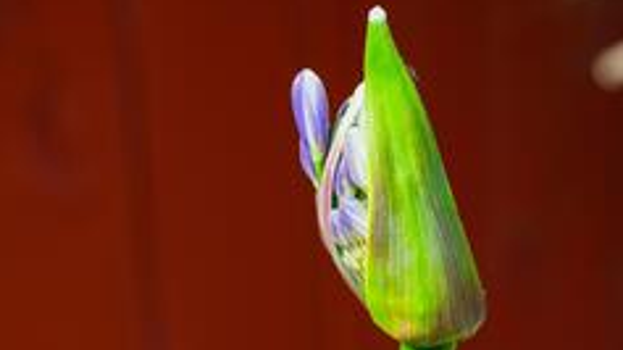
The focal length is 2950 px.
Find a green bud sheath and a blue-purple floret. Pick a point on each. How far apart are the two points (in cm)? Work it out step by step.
Green bud sheath: at (411, 211), depth ≈ 45.1 cm
Blue-purple floret: at (311, 122), depth ≈ 47.3 cm
Gap across the image ≈ 2.2 cm
Depth gap = 47.3 − 45.1 = 2.2 cm
Distance = √(gap across the image² + depth gap²) = √(2.2² + 2.2²) = 3.1 cm
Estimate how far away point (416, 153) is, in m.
0.451
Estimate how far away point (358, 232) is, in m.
0.462
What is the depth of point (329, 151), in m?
0.468
